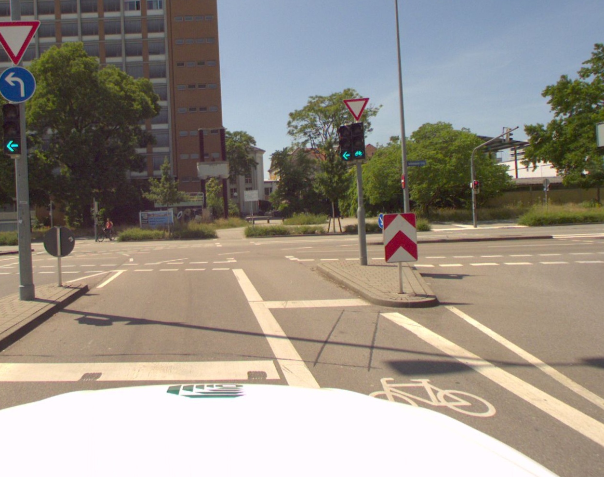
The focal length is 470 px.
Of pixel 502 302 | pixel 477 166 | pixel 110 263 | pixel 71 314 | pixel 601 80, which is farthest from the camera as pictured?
pixel 601 80

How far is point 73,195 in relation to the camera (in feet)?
135

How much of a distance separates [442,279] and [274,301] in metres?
3.74

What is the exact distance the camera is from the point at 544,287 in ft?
30.0

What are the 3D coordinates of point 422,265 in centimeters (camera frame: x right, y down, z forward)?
(259, 59, 1172)

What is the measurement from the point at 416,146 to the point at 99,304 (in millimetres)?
35191

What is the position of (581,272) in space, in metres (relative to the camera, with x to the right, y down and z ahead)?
(5.15, 0.61, 10.53)

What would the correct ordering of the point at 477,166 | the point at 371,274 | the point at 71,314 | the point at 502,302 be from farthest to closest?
the point at 477,166 → the point at 371,274 → the point at 502,302 → the point at 71,314

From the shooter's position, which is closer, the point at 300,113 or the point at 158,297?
the point at 158,297

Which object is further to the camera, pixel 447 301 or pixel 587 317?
pixel 447 301

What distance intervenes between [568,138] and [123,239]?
38.4 m

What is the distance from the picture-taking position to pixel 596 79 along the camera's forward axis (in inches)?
1727

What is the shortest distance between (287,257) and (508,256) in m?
5.68

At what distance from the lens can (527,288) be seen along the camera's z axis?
8983mm

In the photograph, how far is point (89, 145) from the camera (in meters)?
41.2

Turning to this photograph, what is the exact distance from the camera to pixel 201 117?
232 ft

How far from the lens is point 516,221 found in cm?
3565

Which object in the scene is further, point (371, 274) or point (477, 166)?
point (477, 166)

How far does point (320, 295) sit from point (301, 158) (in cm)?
6708

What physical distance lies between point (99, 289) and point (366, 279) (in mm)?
5068

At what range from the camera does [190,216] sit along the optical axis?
4436cm

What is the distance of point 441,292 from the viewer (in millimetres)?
8671

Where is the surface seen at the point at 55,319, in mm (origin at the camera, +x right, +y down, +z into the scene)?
(-3487, 1150, 6070)
